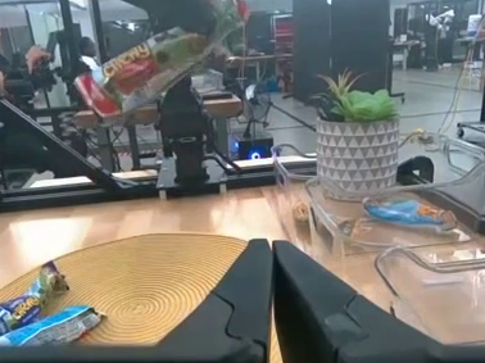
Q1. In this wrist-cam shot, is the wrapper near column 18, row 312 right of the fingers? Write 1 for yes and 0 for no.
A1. 0

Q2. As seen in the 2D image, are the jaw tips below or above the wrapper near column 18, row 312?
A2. above

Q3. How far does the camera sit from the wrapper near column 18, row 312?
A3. 36.8 centimeters

